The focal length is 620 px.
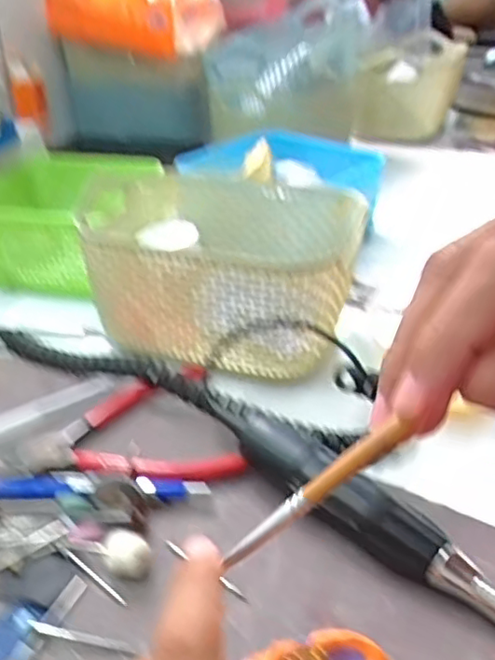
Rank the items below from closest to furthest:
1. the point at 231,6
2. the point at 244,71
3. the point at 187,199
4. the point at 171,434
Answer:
the point at 171,434 < the point at 187,199 < the point at 244,71 < the point at 231,6

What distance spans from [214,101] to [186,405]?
0.42m

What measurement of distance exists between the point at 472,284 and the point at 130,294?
0.805 ft

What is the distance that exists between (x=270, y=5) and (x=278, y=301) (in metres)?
0.62

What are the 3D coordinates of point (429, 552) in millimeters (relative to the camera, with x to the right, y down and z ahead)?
(75, 92, 256)

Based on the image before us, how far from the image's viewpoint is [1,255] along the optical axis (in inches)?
18.32

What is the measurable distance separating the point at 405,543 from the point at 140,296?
20.5cm

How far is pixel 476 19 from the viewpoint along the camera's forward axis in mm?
1335

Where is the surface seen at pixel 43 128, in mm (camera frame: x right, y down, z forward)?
(-223, -216, 696)

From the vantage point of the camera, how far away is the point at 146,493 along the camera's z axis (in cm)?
29.1

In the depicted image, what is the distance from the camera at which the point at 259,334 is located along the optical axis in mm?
359

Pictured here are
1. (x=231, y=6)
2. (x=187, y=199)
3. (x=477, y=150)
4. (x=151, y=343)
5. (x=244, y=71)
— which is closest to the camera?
(x=151, y=343)

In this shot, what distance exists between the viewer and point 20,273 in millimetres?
469

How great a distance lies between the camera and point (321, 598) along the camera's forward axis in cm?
25.1

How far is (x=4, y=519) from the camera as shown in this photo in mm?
276

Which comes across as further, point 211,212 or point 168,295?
point 211,212

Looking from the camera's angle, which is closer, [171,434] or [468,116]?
[171,434]

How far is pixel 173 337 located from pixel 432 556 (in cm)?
19.7

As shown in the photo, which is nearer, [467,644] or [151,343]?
[467,644]

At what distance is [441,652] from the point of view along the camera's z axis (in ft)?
0.77

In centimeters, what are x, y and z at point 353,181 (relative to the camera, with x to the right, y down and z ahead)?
(8.5, -12.0, 55.5)

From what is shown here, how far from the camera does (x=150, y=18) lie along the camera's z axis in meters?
0.63

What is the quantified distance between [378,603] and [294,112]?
0.54 metres
